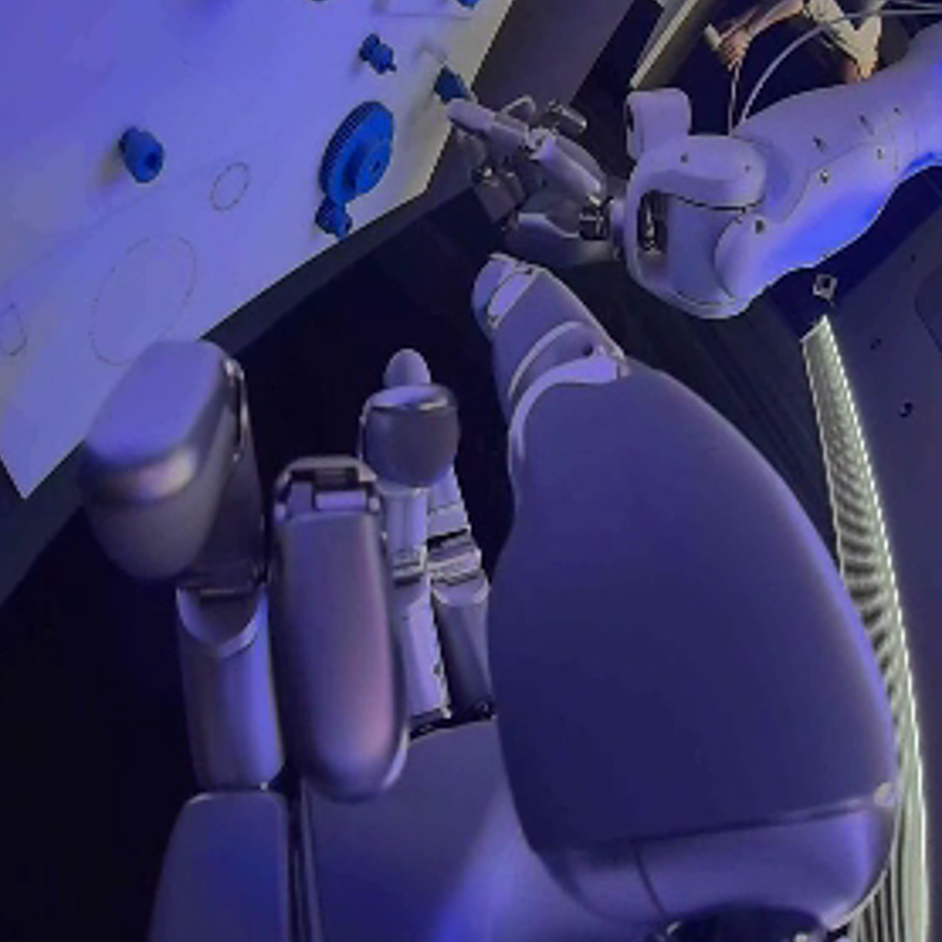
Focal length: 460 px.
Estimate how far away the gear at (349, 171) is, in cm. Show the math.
Actual size ≈ 7.5 cm
Edge pixels: (322, 227), (383, 106)
Size in pixels = √((383 - 322)² + (227 - 106)²) = 136 px
Depth = focal length · actual size / size in pixels = 460 · 7.5 / 136 = 25.4 cm
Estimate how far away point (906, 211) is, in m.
2.288
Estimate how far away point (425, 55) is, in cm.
26.1
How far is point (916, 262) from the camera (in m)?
2.219
